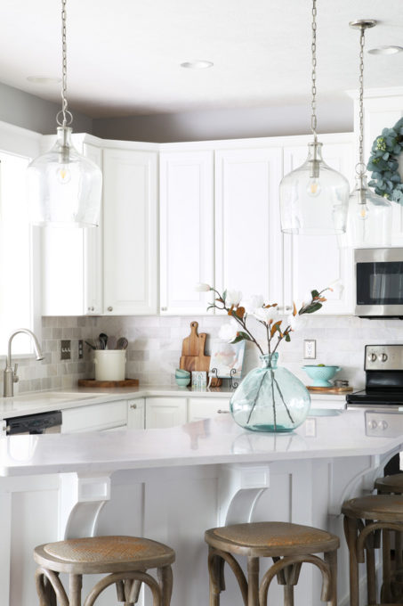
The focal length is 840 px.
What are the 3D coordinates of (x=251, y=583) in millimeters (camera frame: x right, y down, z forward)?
(149, 838, 2510)

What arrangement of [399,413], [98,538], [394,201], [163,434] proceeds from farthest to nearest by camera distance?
[394,201] → [399,413] → [163,434] → [98,538]

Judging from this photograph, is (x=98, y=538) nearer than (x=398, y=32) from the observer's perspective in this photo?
Yes

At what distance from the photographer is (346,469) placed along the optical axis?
131 inches

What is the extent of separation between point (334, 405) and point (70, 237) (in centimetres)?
196

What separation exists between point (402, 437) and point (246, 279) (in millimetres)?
2467

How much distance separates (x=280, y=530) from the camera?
265 centimetres

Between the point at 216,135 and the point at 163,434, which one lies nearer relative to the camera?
the point at 163,434

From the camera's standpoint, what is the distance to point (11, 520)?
8.50 ft

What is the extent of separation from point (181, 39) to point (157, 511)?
251 centimetres

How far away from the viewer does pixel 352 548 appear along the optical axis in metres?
3.03

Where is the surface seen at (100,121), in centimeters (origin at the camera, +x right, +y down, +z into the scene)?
(-73, -132, 612)

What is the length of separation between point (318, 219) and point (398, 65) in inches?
89.1

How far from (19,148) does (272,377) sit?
281 centimetres

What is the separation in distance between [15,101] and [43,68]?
52 centimetres

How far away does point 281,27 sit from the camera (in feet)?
13.4

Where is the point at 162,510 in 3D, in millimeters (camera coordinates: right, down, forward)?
(-130, 688, 2787)

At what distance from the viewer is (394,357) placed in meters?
5.36

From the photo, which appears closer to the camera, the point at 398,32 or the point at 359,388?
the point at 398,32

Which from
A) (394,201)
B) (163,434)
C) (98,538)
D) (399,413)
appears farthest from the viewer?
(394,201)

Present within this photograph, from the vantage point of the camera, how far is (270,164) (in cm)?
538

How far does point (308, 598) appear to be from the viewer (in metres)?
3.03

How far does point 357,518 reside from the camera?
3.02m
